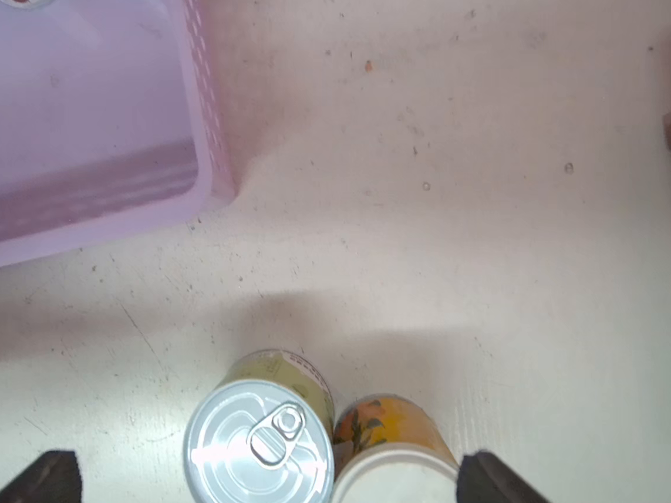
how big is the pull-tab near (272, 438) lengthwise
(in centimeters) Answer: I'd put the pull-tab near (272, 438) at 3.3 centimetres.
